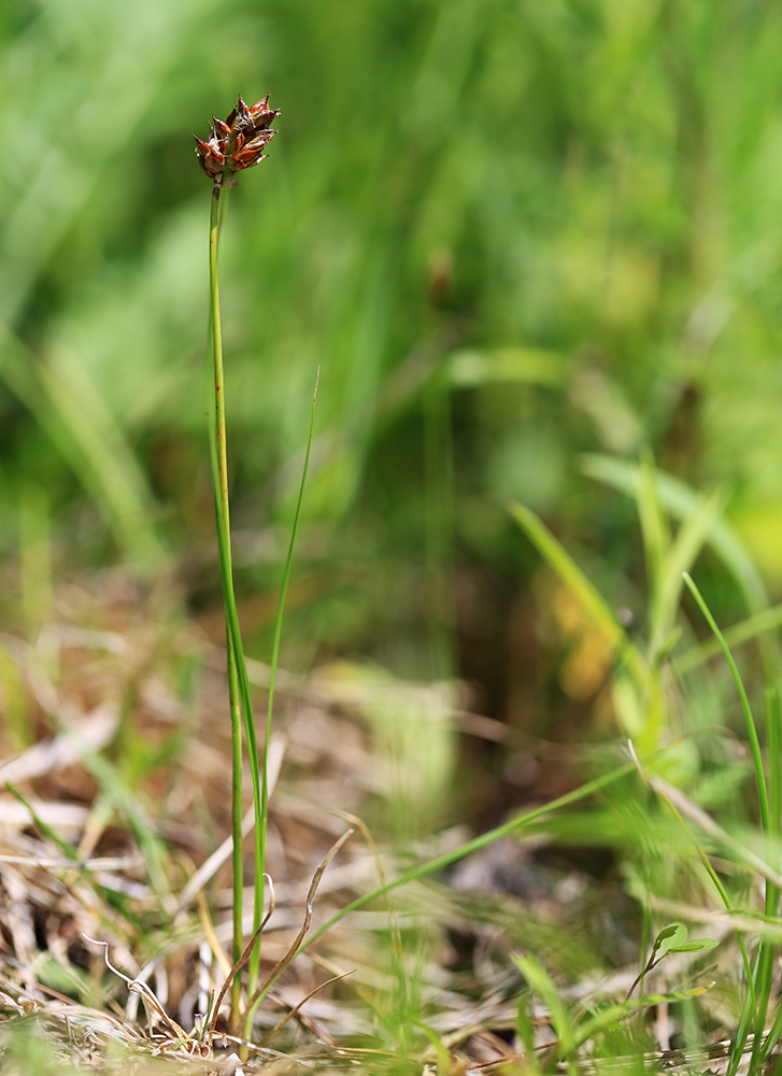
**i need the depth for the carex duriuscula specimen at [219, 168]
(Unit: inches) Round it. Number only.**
6

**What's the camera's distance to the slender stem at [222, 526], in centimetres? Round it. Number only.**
16

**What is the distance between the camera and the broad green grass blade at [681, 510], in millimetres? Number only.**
243

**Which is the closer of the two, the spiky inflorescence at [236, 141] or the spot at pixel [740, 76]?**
spiky inflorescence at [236, 141]

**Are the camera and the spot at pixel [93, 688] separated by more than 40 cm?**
no

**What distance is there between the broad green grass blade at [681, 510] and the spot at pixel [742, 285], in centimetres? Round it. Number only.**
6

